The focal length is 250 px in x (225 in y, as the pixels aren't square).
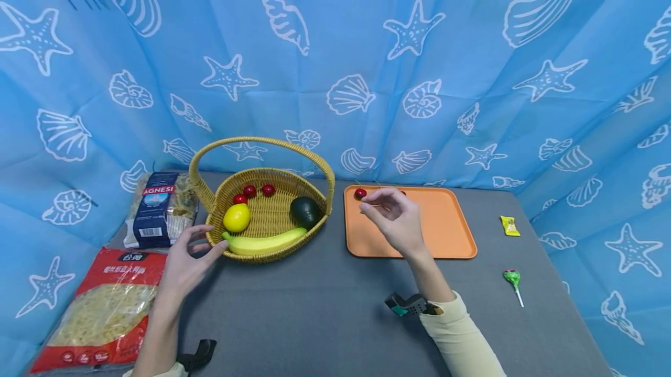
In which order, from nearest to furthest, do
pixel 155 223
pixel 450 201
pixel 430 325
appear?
pixel 430 325, pixel 155 223, pixel 450 201

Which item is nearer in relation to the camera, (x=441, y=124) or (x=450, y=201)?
(x=441, y=124)

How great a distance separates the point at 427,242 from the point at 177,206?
1.891ft

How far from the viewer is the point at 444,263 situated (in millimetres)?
556

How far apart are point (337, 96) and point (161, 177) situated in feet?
1.535

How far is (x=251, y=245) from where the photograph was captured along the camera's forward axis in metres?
0.511

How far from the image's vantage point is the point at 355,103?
51.9cm

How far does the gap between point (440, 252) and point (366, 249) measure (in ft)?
0.542

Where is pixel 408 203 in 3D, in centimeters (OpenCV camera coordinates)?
(12.7, 2.9, 40.7)

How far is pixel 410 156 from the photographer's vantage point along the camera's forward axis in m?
0.610

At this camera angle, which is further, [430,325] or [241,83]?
[241,83]

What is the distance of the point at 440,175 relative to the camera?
0.691 meters

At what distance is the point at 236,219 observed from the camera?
54.9 cm

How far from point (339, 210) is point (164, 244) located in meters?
0.401

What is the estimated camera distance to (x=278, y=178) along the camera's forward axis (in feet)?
2.065

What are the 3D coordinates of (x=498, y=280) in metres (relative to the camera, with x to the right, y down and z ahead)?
(0.360, 0.223, 0.537)

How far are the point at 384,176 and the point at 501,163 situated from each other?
0.292 metres

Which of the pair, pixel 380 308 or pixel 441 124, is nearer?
pixel 380 308

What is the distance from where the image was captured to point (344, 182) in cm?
69.1

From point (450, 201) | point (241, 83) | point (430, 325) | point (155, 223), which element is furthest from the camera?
point (450, 201)

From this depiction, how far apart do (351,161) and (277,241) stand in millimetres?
284

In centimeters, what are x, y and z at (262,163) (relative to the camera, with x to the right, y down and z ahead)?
(-18.5, -7.3, 67.4)

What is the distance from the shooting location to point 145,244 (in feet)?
1.770
